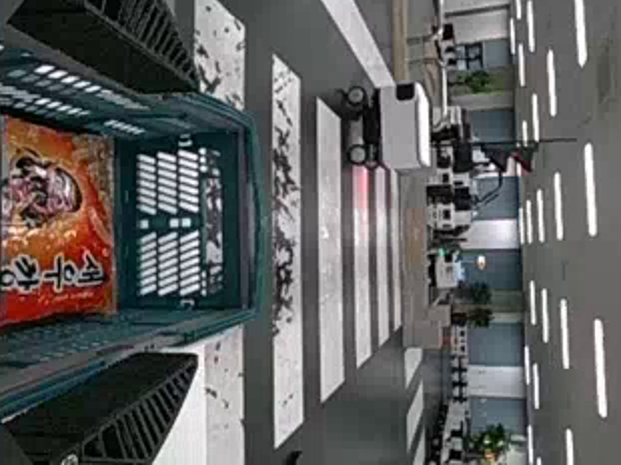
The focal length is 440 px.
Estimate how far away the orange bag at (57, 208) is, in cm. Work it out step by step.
Real size ≈ 15.5 cm
Endpoints: (57, 129), (57, 315)
Size in pixels = 315 - 129 = 186 px
Depth = focal length × real size / size in pixels = 440 × 15.5 / 186 = 36.7 cm
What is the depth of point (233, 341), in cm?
202.9
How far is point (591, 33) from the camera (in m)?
5.662
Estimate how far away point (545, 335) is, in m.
9.864
